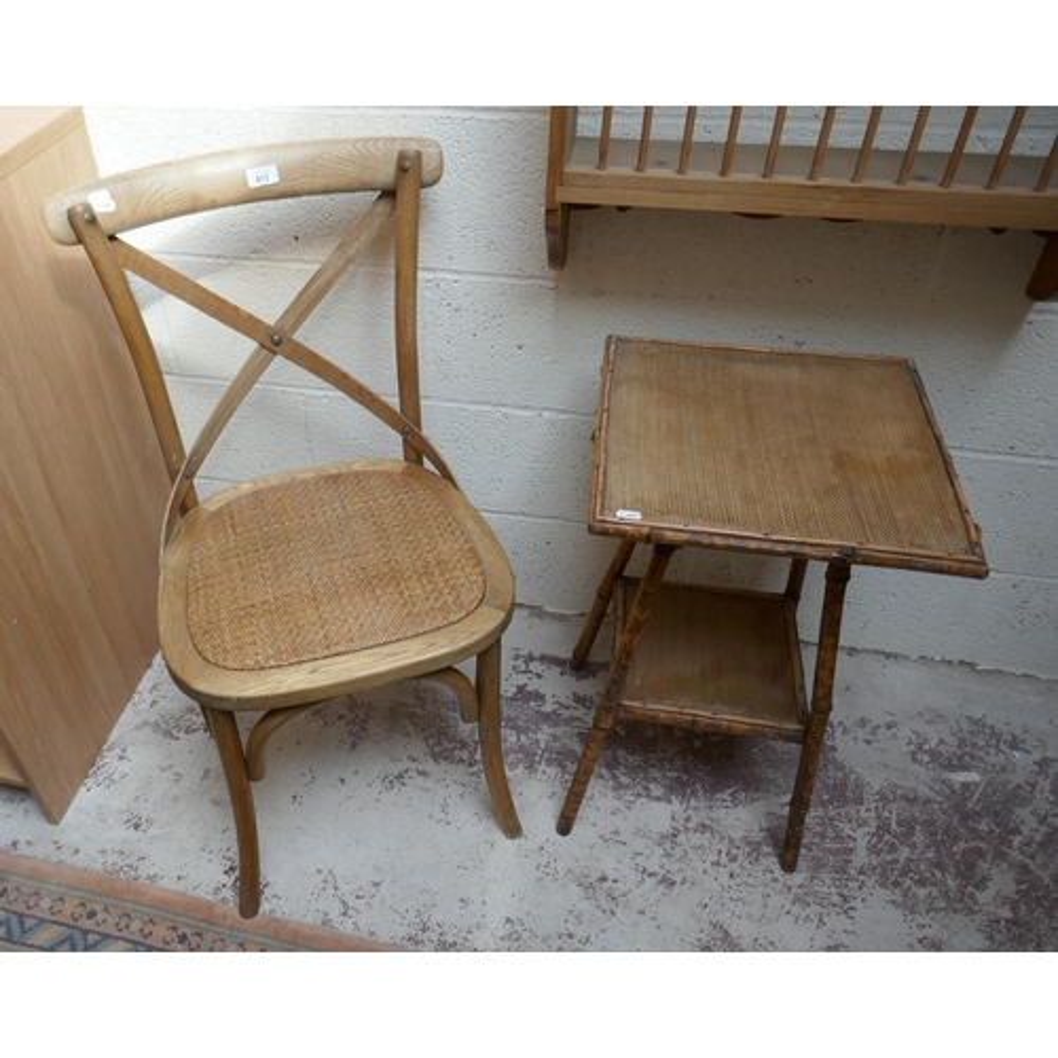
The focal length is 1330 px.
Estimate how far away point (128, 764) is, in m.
1.847
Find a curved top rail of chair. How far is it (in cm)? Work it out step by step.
Pixel: (242, 178)
Opposite edges: (43, 212), (436, 149)
Span in the image = √((436 − 43)² + (212 − 149)²) = 398 px
True span ≈ 45.4 cm
Depth = focal length × true span / span in the image = 1330 × 45.4 / 398 = 151.7 cm
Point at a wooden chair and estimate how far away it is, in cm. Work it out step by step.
Pixel: (318, 525)
Opposite edges: (235, 151), (254, 913)
Span in the image = √((254 − 235)² + (913 − 151)²) = 762 px
True span ≈ 88.6 cm
Depth = focal length × true span / span in the image = 1330 × 88.6 / 762 = 154.6 cm
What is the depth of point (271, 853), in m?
1.746
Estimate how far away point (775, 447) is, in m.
1.474
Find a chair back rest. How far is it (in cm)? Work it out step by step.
Pixel: (265, 337)
Opposite edges: (58, 240), (417, 265)
Span in the image = √((417 − 58)² + (265 − 240)²) = 360 px
True span ≈ 41.6 cm
Depth = focal length × true span / span in the image = 1330 × 41.6 / 360 = 153.7 cm
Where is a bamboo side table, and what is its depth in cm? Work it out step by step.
Pixel: (756, 498)
Opposite edges: (566, 832), (828, 354)
Span in the image = √((828 − 566)² + (832 − 354)²) = 545 px
True span ≈ 61.5 cm
Depth = focal length × true span / span in the image = 1330 × 61.5 / 545 = 150.1 cm
